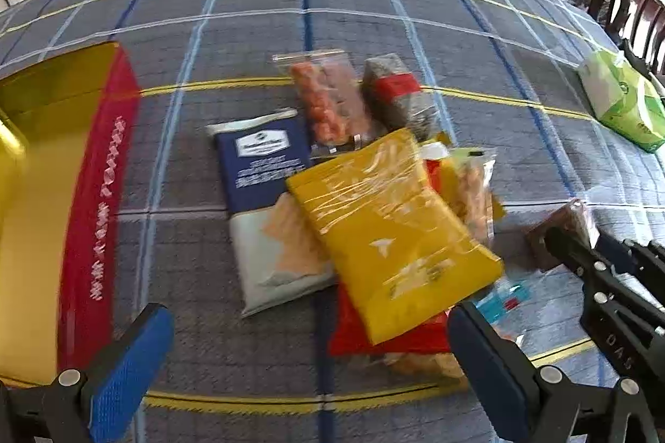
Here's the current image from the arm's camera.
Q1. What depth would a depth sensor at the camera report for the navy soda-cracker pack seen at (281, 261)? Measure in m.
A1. Around 0.165 m

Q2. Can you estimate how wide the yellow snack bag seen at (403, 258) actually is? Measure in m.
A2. Around 0.059 m

